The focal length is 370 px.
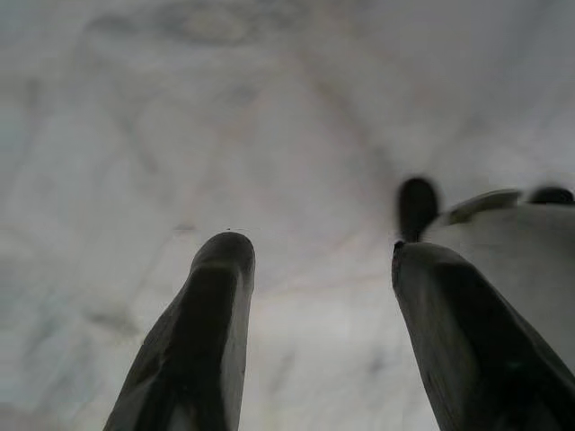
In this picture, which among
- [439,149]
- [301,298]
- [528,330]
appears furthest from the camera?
[301,298]

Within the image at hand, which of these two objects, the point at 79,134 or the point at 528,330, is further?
the point at 79,134

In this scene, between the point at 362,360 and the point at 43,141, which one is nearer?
the point at 362,360

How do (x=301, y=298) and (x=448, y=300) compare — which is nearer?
(x=448, y=300)

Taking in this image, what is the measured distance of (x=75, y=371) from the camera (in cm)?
80.3

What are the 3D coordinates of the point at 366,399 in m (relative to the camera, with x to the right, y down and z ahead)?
(0.140, 0.350, 0.693)

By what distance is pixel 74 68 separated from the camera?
0.76 metres

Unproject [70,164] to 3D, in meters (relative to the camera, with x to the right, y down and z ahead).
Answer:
(-0.460, -0.102, 0.762)

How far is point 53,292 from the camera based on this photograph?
2.558 ft

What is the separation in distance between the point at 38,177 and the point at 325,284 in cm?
63.8

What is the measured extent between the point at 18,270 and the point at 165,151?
424 millimetres

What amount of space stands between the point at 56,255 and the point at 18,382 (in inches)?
12.25

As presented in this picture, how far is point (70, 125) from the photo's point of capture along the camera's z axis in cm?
76.1

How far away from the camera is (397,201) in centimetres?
63.6

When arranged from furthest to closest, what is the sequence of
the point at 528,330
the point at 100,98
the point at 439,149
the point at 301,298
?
the point at 100,98 → the point at 301,298 → the point at 439,149 → the point at 528,330

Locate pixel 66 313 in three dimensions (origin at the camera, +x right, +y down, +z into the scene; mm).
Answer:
(-483, 214, 783)

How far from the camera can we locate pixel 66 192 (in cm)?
76.4

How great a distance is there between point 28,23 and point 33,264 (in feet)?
1.65

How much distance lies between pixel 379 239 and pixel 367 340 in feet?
0.63

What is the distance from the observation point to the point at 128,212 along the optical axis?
2.427 ft

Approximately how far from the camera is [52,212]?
76.9 centimetres

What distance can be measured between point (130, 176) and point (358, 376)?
0.59m

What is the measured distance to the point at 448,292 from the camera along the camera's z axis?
7.1cm
